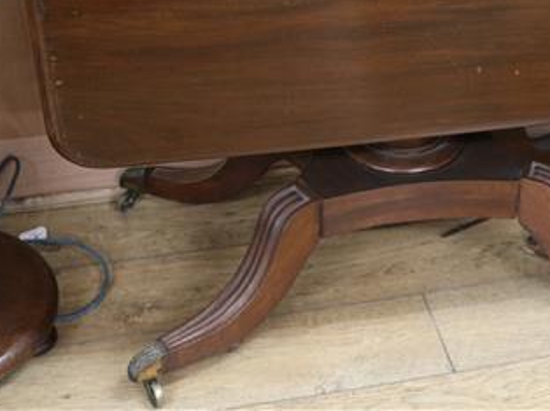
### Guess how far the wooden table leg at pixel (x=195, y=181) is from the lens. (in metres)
~2.77 meters.

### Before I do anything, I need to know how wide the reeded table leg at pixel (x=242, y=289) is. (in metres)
~0.07 meters.

